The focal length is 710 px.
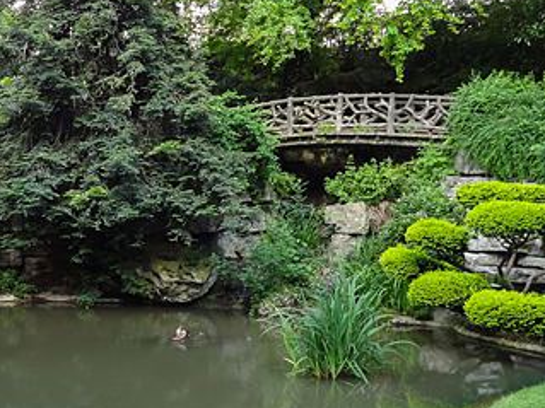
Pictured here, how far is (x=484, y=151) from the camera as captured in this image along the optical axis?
34.2 feet

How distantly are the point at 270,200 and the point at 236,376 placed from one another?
5547 mm

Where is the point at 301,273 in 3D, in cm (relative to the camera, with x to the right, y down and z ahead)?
(42, 105, 1077)

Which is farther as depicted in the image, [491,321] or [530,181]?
[530,181]

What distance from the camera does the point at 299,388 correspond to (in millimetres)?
6670

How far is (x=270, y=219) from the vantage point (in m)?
11.8

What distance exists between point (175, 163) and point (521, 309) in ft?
18.2

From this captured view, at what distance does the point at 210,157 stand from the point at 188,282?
204 cm

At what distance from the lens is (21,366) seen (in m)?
7.24

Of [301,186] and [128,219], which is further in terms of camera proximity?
[301,186]

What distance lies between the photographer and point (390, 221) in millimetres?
11078

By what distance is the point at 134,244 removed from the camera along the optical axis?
35.6ft

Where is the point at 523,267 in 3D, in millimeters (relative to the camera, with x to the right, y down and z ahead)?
(3061, 777, 9084)

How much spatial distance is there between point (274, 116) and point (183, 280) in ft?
12.0

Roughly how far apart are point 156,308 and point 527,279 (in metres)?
5.38

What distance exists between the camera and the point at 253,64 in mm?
15351

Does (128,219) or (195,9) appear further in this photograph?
(195,9)

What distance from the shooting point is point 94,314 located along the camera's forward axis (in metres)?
10.3

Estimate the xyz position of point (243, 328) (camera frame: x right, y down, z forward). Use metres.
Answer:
(-0.41, 1.70, 9.73)

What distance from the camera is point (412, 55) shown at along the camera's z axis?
1486 centimetres

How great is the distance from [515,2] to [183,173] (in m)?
7.30

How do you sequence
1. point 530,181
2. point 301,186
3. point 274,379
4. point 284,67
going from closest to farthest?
point 274,379
point 530,181
point 301,186
point 284,67

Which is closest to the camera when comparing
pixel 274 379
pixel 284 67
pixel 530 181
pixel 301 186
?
pixel 274 379
